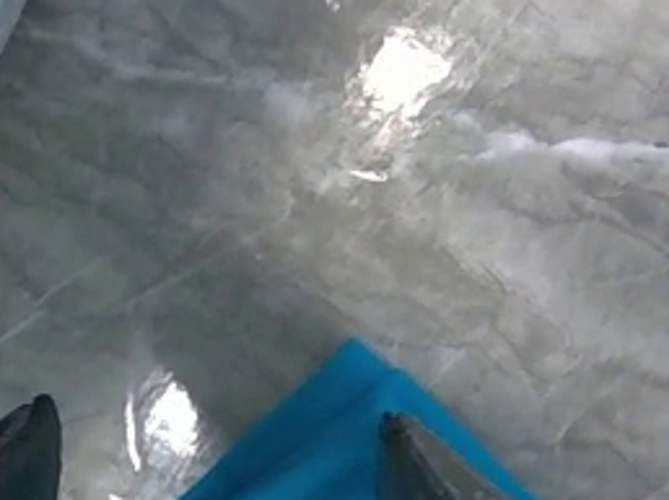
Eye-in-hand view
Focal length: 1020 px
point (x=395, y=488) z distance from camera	133 millimetres
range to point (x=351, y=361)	171 millimetres
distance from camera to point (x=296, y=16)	167 millimetres
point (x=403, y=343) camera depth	170 millimetres
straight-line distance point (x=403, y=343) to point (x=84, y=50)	73 millimetres
